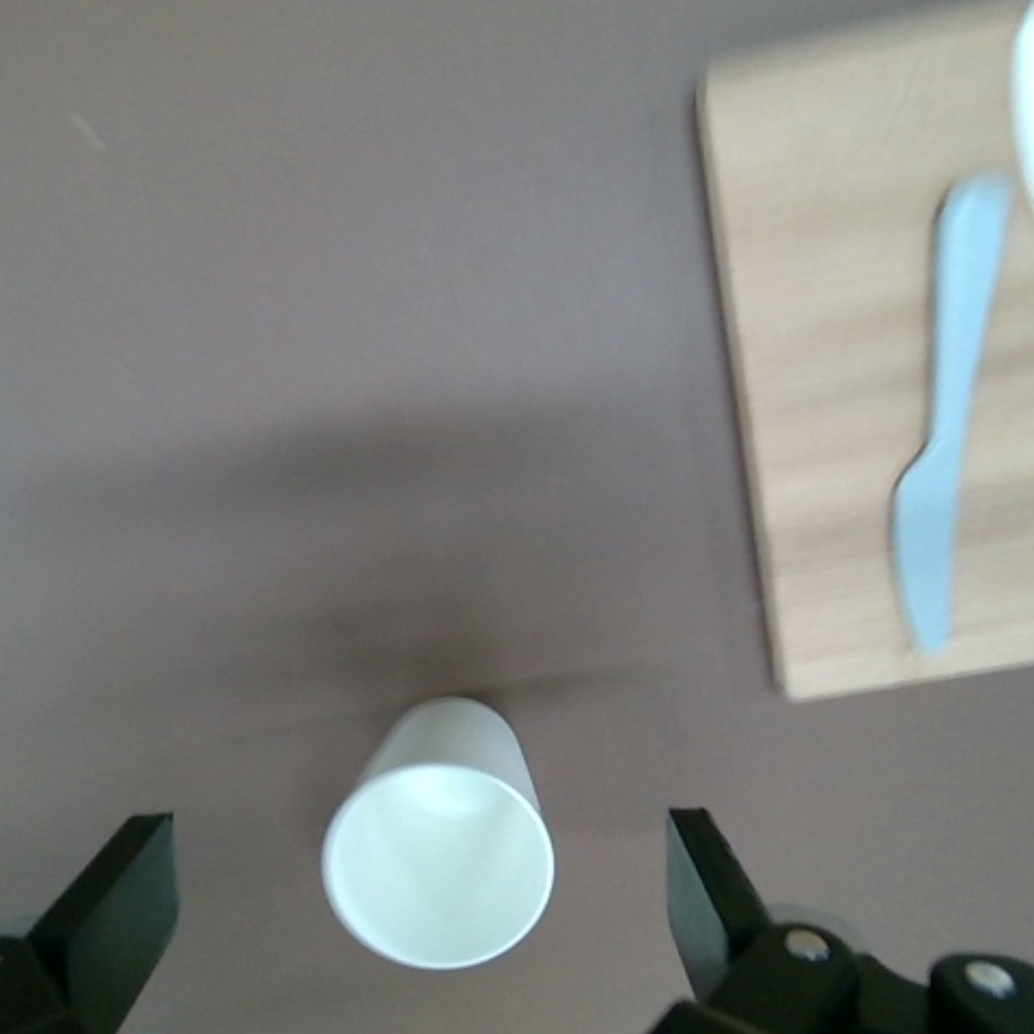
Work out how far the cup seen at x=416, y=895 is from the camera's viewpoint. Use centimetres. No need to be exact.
approximately 30cm
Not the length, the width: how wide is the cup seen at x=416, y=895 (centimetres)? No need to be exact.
approximately 7cm
